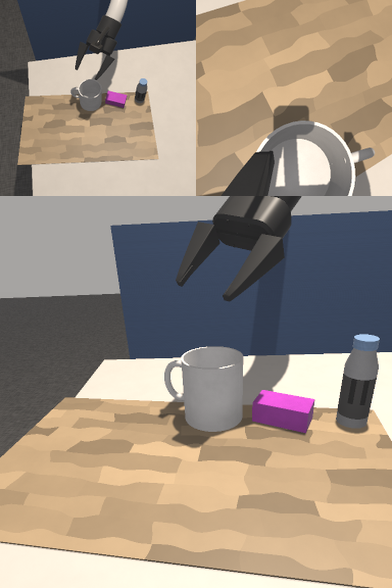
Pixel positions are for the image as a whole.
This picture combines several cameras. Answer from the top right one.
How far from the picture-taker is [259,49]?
356 mm

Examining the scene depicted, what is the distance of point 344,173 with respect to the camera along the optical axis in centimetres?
24.1

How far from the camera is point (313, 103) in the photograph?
1.105 feet

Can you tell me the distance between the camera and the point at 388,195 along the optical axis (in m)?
0.309

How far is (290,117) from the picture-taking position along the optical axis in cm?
33.0

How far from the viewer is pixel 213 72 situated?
1.121 ft

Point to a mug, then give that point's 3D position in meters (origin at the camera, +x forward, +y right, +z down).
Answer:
[309, 176], at (0.306, 0.021, 0.094)

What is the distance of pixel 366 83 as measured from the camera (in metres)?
0.350

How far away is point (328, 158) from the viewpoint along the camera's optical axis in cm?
30.3
